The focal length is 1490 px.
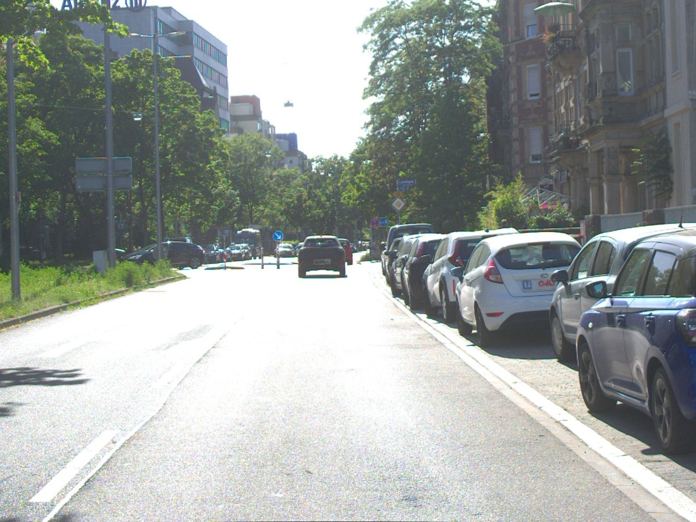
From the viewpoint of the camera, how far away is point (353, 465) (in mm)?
9703

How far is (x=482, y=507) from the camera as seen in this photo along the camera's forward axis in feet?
27.5

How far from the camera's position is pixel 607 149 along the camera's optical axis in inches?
1874

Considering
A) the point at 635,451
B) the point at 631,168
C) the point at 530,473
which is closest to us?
the point at 530,473

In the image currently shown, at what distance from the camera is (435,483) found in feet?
30.1

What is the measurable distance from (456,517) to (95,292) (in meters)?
26.4

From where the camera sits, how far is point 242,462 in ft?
32.6

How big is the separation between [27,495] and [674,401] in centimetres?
441

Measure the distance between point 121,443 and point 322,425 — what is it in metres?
1.70

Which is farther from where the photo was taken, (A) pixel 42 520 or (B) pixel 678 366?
(B) pixel 678 366

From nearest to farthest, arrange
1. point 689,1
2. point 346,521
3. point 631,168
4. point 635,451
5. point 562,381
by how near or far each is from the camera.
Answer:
point 346,521, point 635,451, point 562,381, point 689,1, point 631,168

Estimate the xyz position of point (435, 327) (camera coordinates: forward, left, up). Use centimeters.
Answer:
(2391, -140, -106)

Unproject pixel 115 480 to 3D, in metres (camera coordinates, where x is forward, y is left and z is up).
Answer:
(9.24, 1.44, -1.35)

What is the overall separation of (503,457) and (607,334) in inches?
89.5

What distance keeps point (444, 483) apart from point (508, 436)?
84.8 inches

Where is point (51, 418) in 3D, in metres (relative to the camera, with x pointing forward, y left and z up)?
(12.23, 2.43, -1.29)

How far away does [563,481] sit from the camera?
9.15 metres

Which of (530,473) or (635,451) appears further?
(635,451)

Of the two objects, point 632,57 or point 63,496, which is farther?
point 632,57

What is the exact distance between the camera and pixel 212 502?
27.6ft

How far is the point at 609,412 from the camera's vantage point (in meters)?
12.5

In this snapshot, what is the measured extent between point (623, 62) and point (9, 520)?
3865 centimetres

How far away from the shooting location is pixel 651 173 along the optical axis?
45892 millimetres
